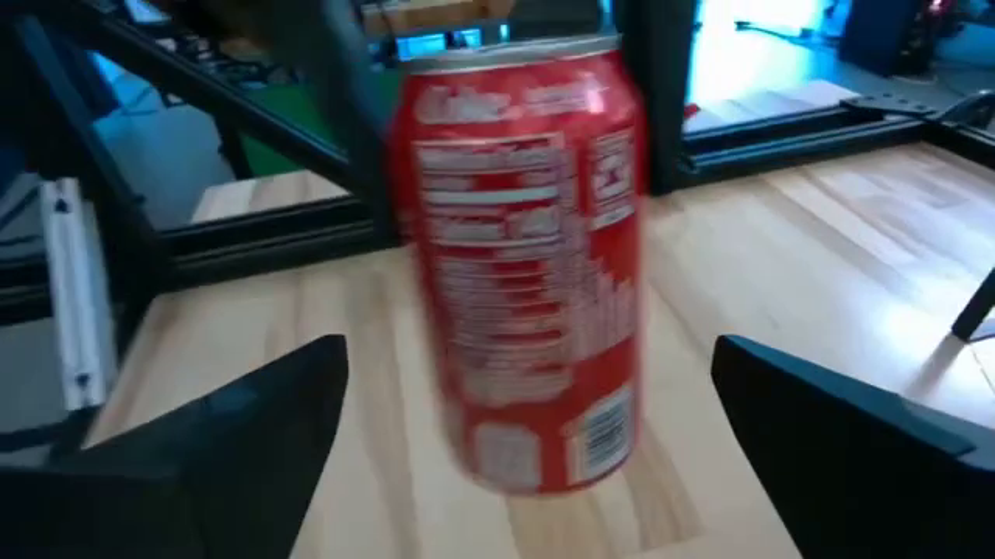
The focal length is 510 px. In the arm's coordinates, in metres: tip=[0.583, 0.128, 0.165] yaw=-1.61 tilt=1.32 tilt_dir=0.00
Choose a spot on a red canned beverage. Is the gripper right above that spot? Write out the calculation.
Red canned beverage: at (516, 140)
Where the gripper would land: (544, 363)
Offset right in the picture ≈ -0.002 m
Offset up in the picture ≈ 0.014 m
Picture right, in the arm's axes = (cos(yaw), sin(yaw)) = (cos(-1.61), sin(-1.61)) = (-0.039, -0.999)
Picture up, in the arm's axes = (-sin(yaw), cos(yaw)) = (0.999, -0.039)
Move = offset right × picture right + offset up × picture up = -0.002 × (-0.039, -0.999) + 0.014 × (0.999, -0.039) = (0.014, 0.001) m
Goal = tip + move = (0.583, 0.128) + (0.014, 0.001) = (0.597, 0.129) m
Distance to move = √(0.014² + 0.001²) = 0.014 m
Lined up (within 0.02 m)? 0.014 < 0.02, so yes
